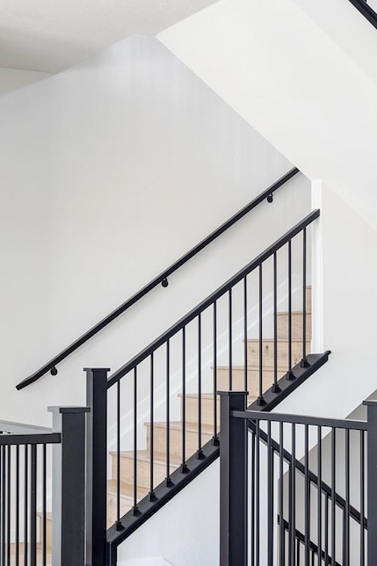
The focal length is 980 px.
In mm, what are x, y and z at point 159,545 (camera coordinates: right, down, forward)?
(-154, 1392, 5162)

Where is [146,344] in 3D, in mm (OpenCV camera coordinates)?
(-275, 398, 6402)

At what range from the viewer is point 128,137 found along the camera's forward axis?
646 cm

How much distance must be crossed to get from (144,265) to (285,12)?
2.30 meters

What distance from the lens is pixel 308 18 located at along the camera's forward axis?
455 centimetres

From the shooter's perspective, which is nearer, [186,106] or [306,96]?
[306,96]

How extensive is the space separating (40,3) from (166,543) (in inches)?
111

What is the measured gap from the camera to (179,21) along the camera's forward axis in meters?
5.03

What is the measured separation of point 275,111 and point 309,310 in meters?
1.56

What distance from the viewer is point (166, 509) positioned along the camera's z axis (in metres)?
5.18

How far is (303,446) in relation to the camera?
19.0 feet

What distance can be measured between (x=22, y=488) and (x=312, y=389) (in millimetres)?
1856

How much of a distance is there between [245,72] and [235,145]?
181 cm

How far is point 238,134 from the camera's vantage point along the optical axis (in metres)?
6.95

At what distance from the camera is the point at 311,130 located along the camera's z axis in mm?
5332

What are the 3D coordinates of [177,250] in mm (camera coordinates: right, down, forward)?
(-71, -213, 6589)

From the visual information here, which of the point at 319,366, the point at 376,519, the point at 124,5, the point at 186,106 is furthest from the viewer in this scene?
the point at 186,106

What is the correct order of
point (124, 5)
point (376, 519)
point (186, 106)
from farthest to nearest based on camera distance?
point (186, 106)
point (124, 5)
point (376, 519)

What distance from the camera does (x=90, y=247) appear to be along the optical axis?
6.26 m

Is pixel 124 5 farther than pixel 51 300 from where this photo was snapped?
No

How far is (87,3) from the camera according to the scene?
4744 mm

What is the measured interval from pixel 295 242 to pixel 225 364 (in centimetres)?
107
